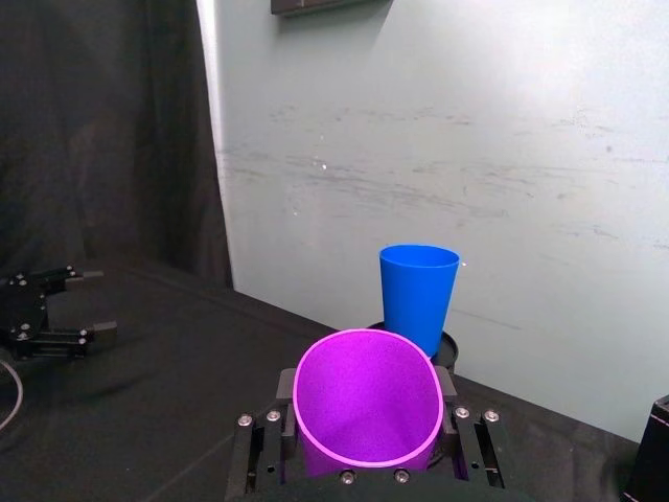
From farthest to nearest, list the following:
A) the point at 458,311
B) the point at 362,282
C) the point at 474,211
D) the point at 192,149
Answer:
the point at 192,149
the point at 362,282
the point at 458,311
the point at 474,211

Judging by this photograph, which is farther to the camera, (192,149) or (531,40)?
(192,149)

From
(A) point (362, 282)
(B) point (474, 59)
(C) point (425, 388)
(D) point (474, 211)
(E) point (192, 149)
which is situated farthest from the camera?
(E) point (192, 149)

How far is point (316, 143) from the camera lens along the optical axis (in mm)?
871

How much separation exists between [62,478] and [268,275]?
75.7cm

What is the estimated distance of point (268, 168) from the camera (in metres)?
0.982

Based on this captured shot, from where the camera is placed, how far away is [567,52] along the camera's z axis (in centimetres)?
55.7

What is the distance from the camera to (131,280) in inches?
28.50

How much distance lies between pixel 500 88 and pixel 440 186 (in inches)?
7.04

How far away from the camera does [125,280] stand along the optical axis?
72.3cm

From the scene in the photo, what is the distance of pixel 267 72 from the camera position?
0.911m

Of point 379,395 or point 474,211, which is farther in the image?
point 474,211

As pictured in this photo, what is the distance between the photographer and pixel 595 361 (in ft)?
2.063

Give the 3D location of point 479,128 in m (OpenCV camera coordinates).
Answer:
(0.232, -0.197, 0.654)

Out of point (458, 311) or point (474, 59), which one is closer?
point (474, 59)

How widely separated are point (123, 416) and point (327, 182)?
0.600 meters

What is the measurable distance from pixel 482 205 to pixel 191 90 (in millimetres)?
695

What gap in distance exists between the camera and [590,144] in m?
0.565

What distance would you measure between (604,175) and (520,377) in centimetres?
36.0

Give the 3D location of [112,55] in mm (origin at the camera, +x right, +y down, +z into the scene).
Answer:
(-439, -388, 809)

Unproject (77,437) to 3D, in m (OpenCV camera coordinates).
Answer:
(-0.231, 0.168, 0.369)

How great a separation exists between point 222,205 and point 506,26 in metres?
0.750

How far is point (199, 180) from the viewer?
3.263 ft
